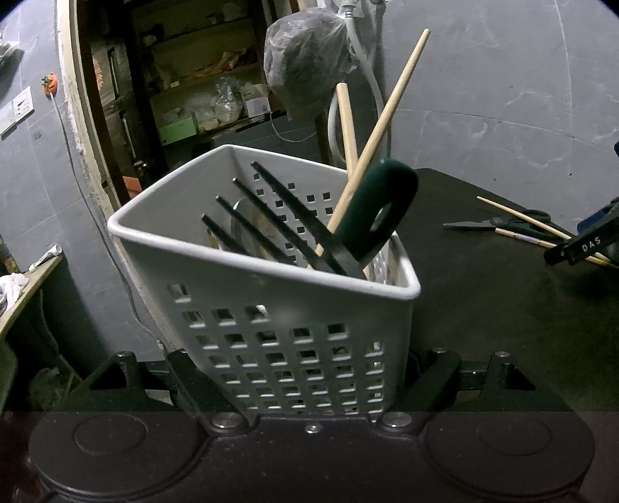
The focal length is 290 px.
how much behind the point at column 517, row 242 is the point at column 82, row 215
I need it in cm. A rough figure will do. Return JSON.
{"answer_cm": 33}

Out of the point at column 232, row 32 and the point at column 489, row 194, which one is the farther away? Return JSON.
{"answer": "point at column 232, row 32"}

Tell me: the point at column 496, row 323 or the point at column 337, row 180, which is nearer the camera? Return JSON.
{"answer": "point at column 337, row 180"}

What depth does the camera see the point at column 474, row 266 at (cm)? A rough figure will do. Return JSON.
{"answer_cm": 29}

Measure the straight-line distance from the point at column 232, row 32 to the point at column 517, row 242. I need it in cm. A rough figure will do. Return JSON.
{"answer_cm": 206}

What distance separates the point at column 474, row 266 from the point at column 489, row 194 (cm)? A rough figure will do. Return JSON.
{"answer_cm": 26}

